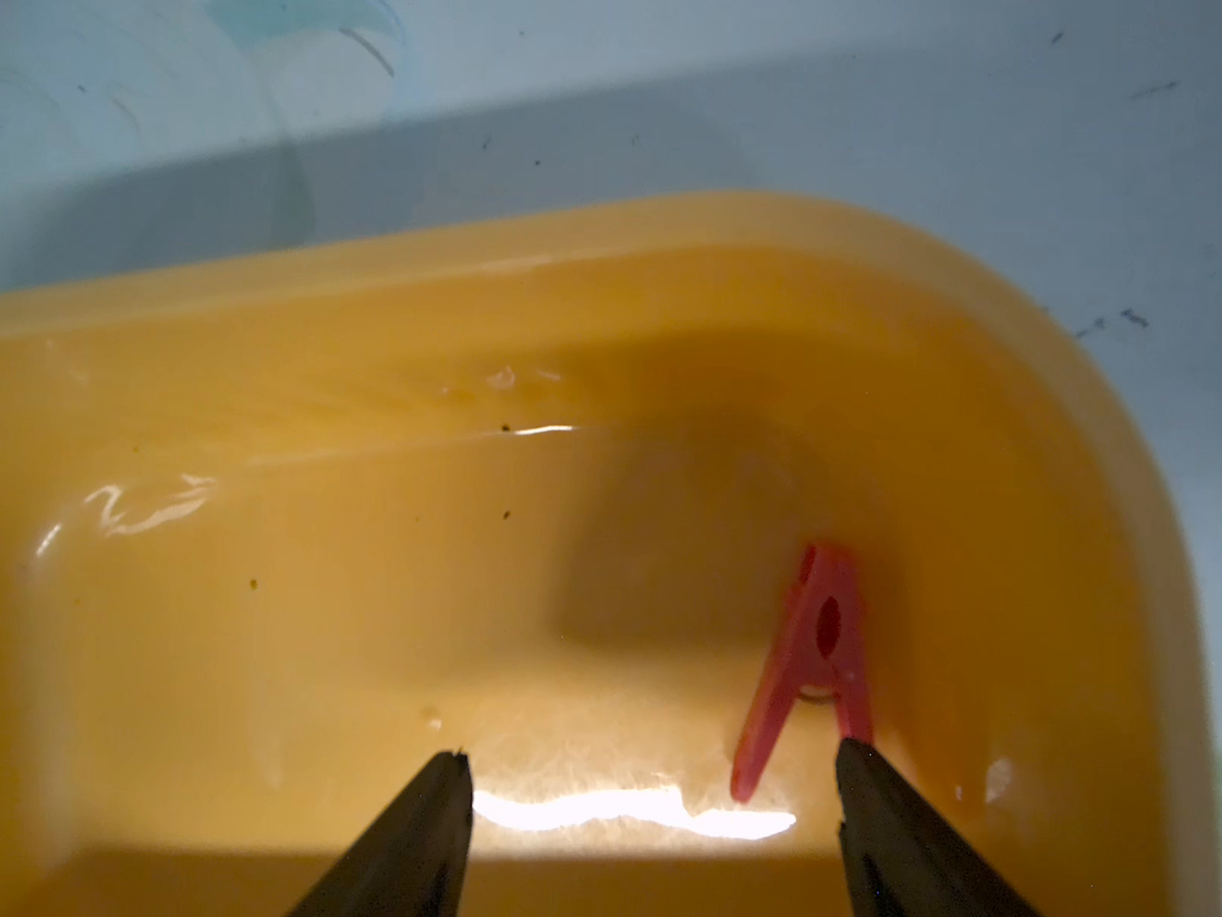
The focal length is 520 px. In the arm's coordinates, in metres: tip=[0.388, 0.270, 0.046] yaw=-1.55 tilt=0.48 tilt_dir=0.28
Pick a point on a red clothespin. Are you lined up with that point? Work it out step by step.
Red clothespin: at (813, 657)
Spot straight below the gripper: (658, 700)
Offset right in the picture: about 0.035 m
Offset up in the picture: about 0.013 m
Picture right, in the arm's axes = (cos(yaw), sin(yaw)) = (cos(-1.55), sin(-1.55)) = (0.021, -1.000)
Picture up, in the arm's axes = (-sin(yaw), cos(yaw)) = (1.000, 0.021)
Move = offset right * picture right + offset up * picture up = 0.035 * (0.021, -1.000) + 0.013 * (1.000, 0.021) = (0.014, -0.035) m
Target = tip + move = (0.388, 0.270) + (0.014, -0.035) = (0.402, 0.235) m
Distance to move = sqrt(0.014^2 + (-0.035)^2) = 0.038 m
Lined up (within 0.02 m)? 0.038 >= 0.02, so no
